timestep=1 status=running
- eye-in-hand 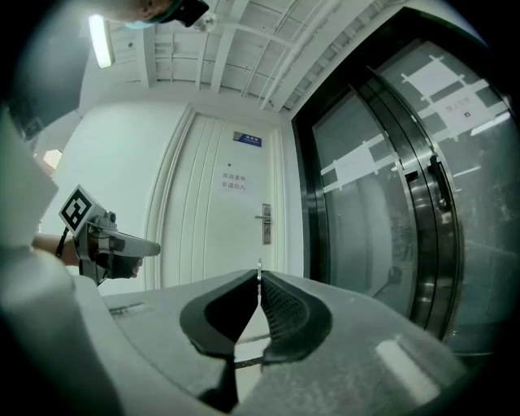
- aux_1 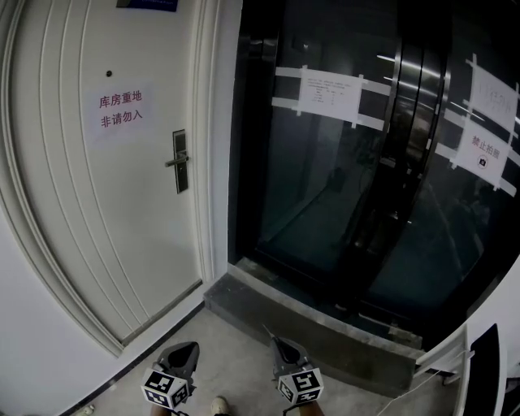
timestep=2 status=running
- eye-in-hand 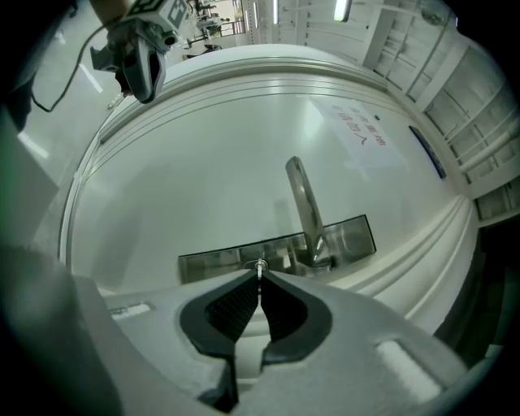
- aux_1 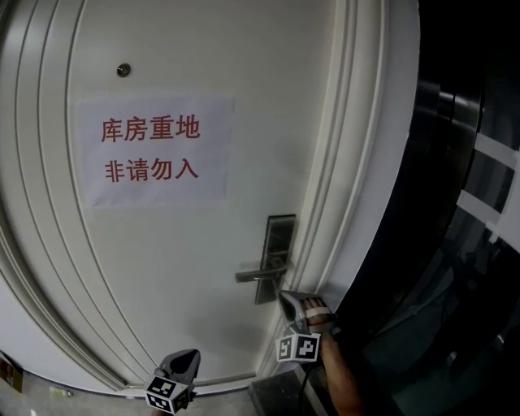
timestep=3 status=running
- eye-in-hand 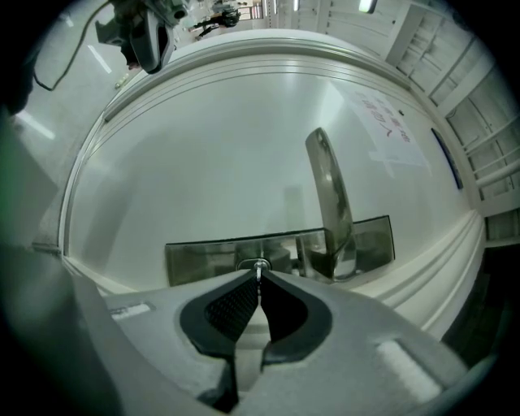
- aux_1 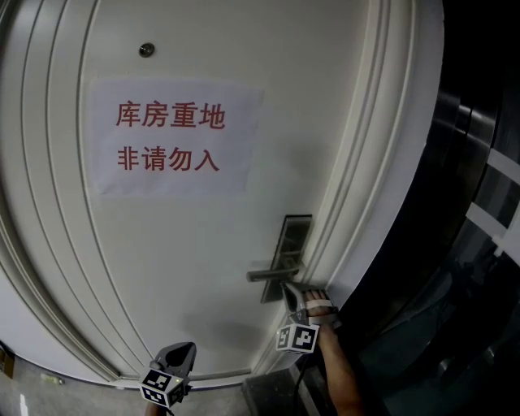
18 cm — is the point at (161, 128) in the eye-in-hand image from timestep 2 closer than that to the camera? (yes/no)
no
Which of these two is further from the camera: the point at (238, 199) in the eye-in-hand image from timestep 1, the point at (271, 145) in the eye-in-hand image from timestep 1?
the point at (271, 145) in the eye-in-hand image from timestep 1
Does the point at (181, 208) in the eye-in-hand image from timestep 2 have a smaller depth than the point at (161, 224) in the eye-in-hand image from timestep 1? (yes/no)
yes
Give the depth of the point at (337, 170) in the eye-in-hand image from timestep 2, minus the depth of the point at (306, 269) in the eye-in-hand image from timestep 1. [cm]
-75.8 cm
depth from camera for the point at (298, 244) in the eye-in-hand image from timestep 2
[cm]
~16.9 cm
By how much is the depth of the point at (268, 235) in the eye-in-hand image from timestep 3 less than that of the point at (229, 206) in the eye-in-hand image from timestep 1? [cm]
75.0 cm
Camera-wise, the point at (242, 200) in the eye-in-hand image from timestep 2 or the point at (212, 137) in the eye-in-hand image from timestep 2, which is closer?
the point at (242, 200) in the eye-in-hand image from timestep 2
